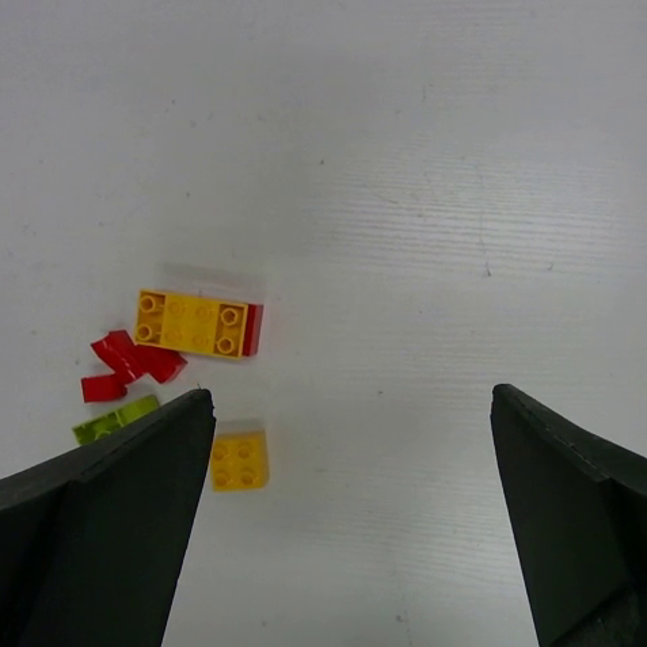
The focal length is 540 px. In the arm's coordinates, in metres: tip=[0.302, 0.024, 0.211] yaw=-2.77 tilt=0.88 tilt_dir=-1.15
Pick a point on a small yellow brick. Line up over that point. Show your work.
Small yellow brick: pixel (238, 459)
Going straight down, the gripper lands at: (381, 362)
Offset right in the picture: about -0.086 m
Offset up in the picture: about -0.056 m
Picture right, in the arm's axes = (cos(yaw), sin(yaw)) = (cos(-2.77), sin(-2.77)) = (-0.932, -0.363)
Picture up, in the arm's axes = (-sin(yaw), cos(yaw)) = (0.363, -0.932)
Move = offset right * picture right + offset up * picture up = -0.086 * (-0.932, -0.363) + (-0.056) * (0.363, -0.932) = (0.060, 0.083) m
Target = tip + move = (0.302, 0.024) + (0.060, 0.083) = (0.362, 0.107) m
Distance to move = sqrt(0.060^2 + 0.083^2) = 0.102 m
Lined up before moving (within 0.02 m)? 0.102 >= 0.02, so no
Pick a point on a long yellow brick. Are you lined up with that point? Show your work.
Long yellow brick: pixel (190, 323)
Going straight down, the gripper lands at: (381, 362)
Offset right in the picture: about -0.105 m
Offset up in the picture: about 0.026 m
Picture right, in the arm's axes = (cos(yaw), sin(yaw)) = (cos(-2.77), sin(-2.77)) = (-0.932, -0.363)
Picture up, in the arm's axes = (-sin(yaw), cos(yaw)) = (0.363, -0.932)
Move = offset right * picture right + offset up * picture up = -0.105 * (-0.932, -0.363) + 0.026 * (0.363, -0.932) = (0.107, 0.014) m
Target = tip + move = (0.302, 0.024) + (0.107, 0.014) = (0.409, 0.038) m
Distance to move = sqrt(0.107^2 + 0.014^2) = 0.108 m
Lined up (within 0.02 m)? 0.108 >= 0.02, so no
